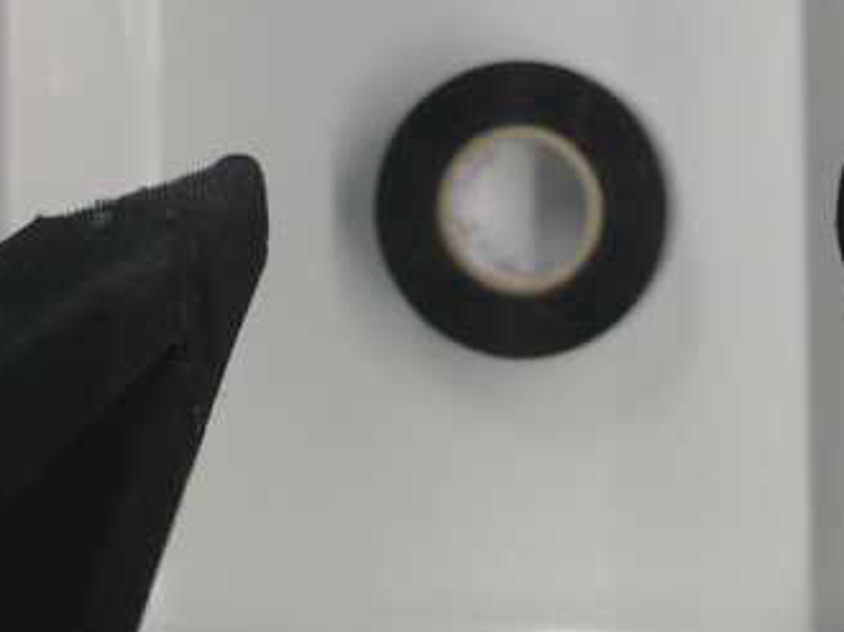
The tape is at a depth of 14.8 in.
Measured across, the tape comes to 2.6 in.
